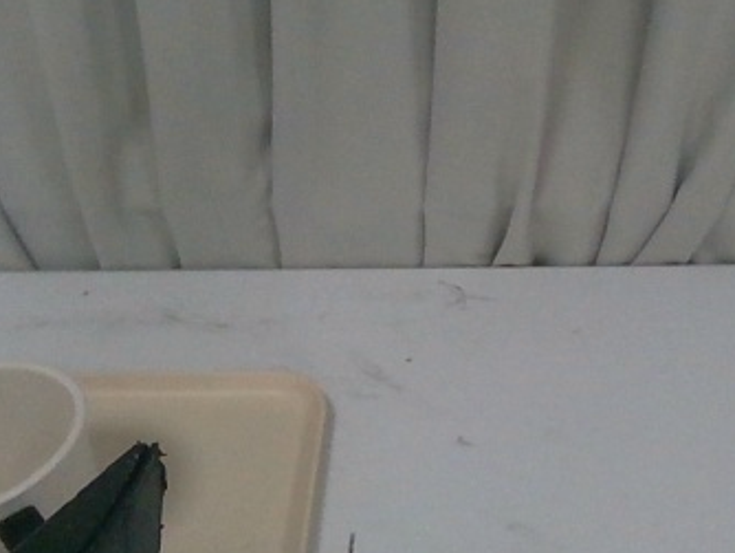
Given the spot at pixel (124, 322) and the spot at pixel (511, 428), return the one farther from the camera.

The spot at pixel (124, 322).

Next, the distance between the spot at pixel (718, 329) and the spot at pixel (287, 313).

28.0 cm.

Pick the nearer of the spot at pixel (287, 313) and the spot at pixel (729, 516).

The spot at pixel (729, 516).

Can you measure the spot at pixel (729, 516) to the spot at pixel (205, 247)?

37.4 cm.

